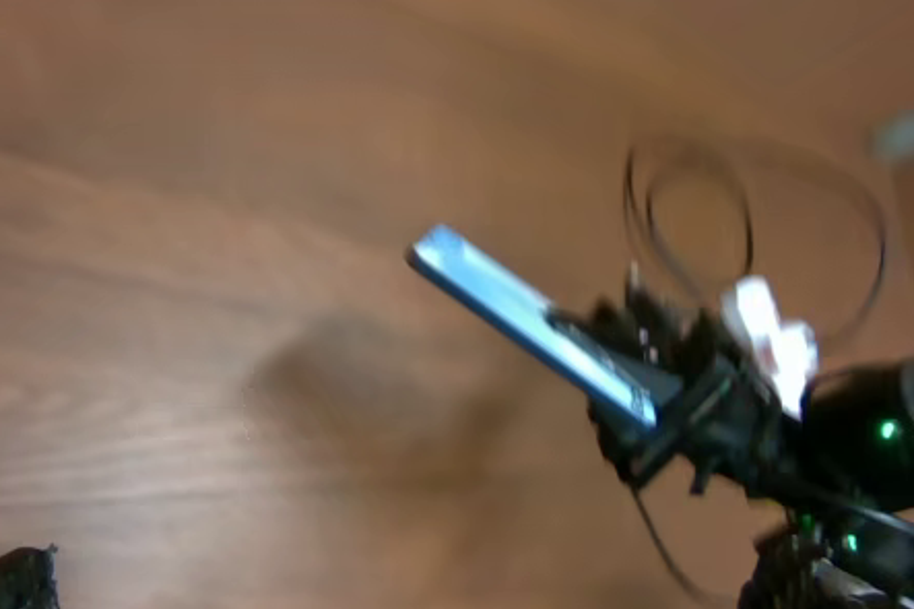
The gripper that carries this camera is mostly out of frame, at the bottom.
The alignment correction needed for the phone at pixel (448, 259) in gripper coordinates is 3.4 centimeters right and 4.9 centimeters down.
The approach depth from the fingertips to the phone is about 29.2 centimeters.
